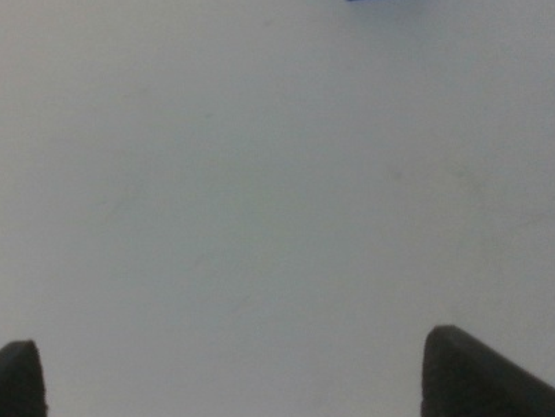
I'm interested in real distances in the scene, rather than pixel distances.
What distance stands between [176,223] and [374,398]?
0.448 ft

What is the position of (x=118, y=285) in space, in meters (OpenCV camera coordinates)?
(-0.083, 0.040, 0.320)

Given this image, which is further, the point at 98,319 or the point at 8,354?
the point at 98,319

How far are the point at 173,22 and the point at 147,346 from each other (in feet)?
0.558

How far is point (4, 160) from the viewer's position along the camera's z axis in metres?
0.319

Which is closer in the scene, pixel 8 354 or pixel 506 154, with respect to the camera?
pixel 8 354

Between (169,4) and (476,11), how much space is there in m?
0.160

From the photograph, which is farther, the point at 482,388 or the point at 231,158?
the point at 231,158

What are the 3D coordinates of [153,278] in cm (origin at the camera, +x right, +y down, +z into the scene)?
(-6.5, 3.7, 32.1)

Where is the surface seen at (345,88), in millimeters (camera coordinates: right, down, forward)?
(35, -62, 331)

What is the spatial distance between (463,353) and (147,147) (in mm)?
244

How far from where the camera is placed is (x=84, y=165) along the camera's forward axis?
1.043 ft

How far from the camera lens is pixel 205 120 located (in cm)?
32.5

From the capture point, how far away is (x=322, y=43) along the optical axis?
0.331 m

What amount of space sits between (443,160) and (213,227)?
0.409ft

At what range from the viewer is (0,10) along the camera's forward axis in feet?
1.044

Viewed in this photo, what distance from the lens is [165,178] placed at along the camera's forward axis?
321mm

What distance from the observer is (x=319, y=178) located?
0.328 m

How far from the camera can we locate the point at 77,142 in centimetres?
31.8

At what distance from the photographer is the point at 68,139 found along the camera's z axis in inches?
12.51

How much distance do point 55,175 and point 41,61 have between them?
60 mm
